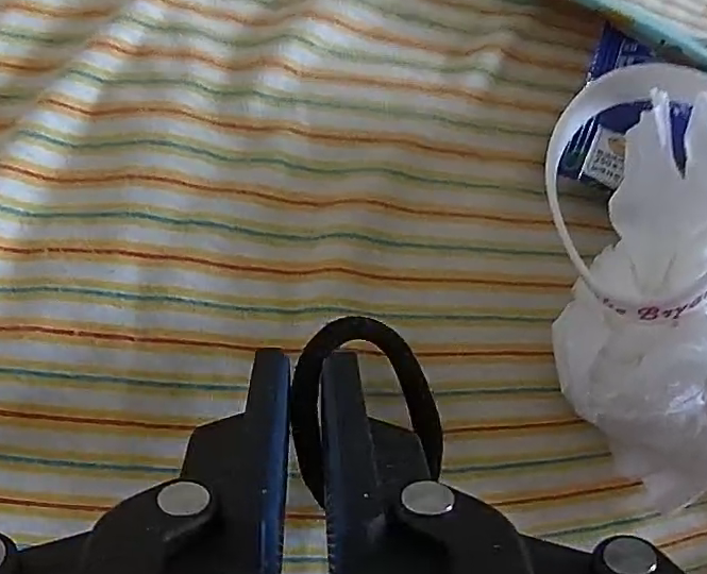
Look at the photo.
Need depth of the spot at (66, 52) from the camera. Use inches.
About 6.0 inches
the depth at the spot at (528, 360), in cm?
About 16.0 centimeters
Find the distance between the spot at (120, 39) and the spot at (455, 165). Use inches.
About 3.8 inches
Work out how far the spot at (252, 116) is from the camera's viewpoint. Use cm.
About 16.0 centimeters
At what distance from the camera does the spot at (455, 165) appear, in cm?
About 17.3 centimeters
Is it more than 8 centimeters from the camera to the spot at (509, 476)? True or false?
True
